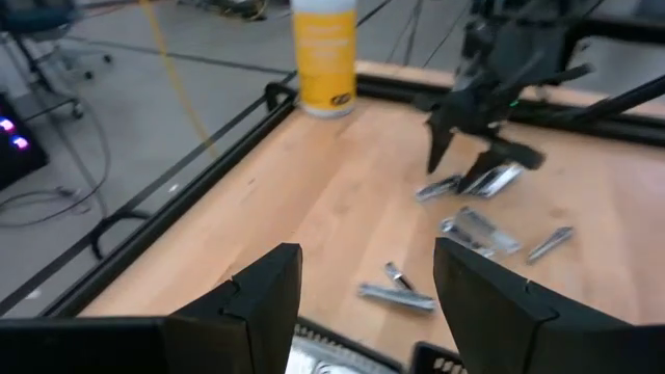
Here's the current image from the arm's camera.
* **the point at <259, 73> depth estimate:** 2.90 m.
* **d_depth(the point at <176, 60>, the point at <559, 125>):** 2.62 m.
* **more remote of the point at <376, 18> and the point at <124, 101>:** The point at <376, 18>.
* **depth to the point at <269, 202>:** 0.48 m.
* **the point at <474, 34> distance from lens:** 0.37 m.
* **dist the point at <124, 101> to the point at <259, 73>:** 1.08 m.
